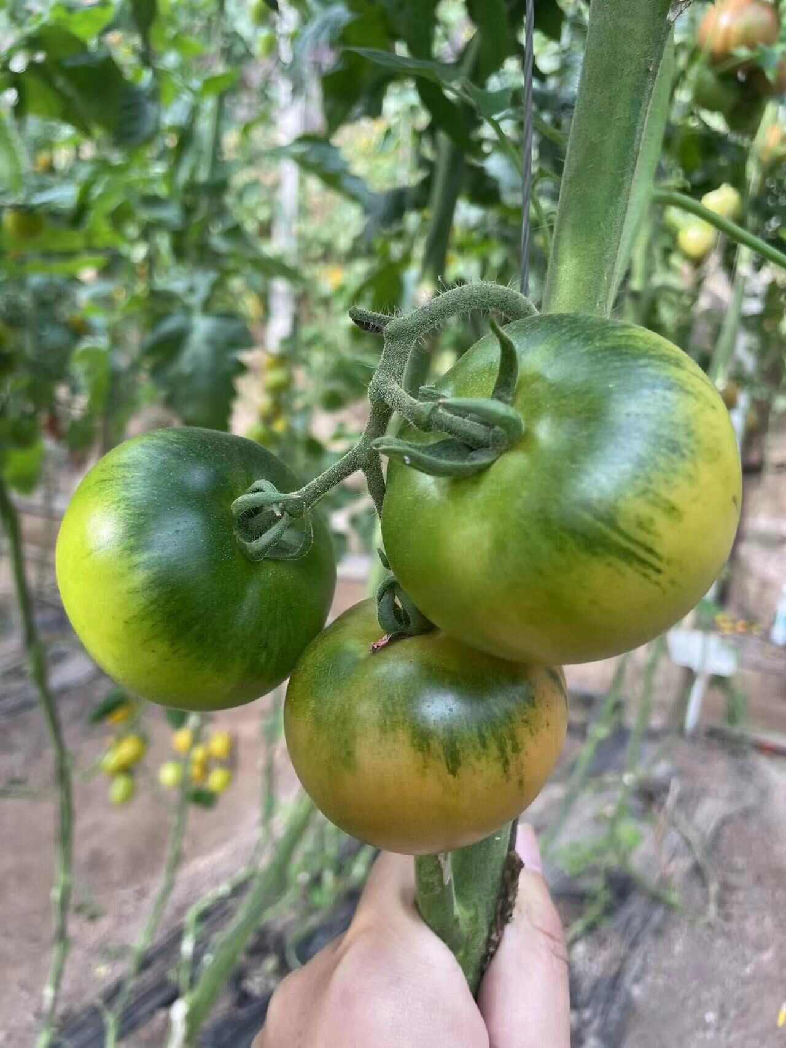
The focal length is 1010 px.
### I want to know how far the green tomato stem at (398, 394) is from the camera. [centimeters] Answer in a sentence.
The depth is 20.8 cm.

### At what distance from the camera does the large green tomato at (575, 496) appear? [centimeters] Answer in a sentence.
It's roughly 19.5 cm from the lens.

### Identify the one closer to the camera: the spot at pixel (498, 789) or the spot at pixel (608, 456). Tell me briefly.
Going with the spot at pixel (608, 456).

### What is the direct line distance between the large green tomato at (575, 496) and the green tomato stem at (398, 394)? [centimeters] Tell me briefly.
Close to 4.2 cm.

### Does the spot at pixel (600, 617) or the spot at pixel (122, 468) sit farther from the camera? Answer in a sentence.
It's the spot at pixel (122, 468).

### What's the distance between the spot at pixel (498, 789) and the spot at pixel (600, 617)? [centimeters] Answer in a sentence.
The distance is about 5.9 cm.

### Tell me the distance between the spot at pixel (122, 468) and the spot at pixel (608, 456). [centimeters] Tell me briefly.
About 12.4 cm apart.

